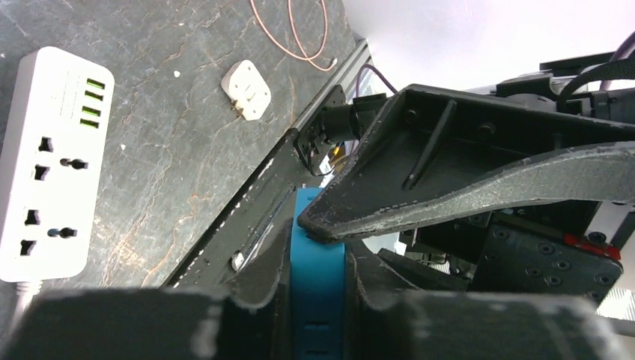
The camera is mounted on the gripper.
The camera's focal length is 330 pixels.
Q: Need to know the nearer one: point [415, 118] or point [592, 139].
A) point [415, 118]
B) point [592, 139]
A: B
Q: Please compare point [418, 315] and point [601, 286] and say which is nearer to the camera.
A) point [418, 315]
B) point [601, 286]
A: A
Q: Judging by depth only, is point [529, 67] nearer to the viewer than point [549, 234]?
A) Yes
B) No
A: B
Q: Depth estimate for point [545, 209], please.
A) 14.8 centimetres
B) 10.3 centimetres
A: A
Q: how far point [415, 118] from point [529, 67]
A) 149.3 centimetres
B) 33.0 centimetres
C) 70.1 centimetres
D) 317.8 centimetres
A: C
Q: Please give distance of point [601, 286] from point [549, 234].
A) 2.8 centimetres
B) 5.8 centimetres
A: A
Q: Say how far point [418, 315] is from point [592, 139].
A) 5.8 centimetres
B) 10.8 centimetres
A: B
